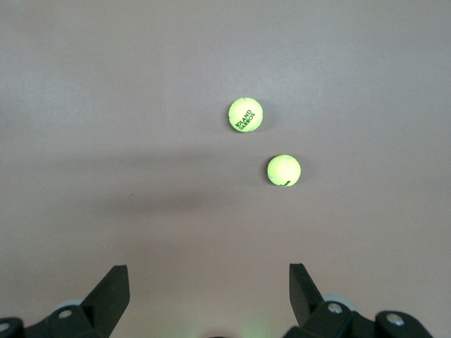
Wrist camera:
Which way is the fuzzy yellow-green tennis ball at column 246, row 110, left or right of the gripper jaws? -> right
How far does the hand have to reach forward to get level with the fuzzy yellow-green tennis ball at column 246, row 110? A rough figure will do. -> 15 in
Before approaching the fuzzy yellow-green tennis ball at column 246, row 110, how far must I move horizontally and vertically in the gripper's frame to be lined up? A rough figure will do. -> right 2 in, up 5 in
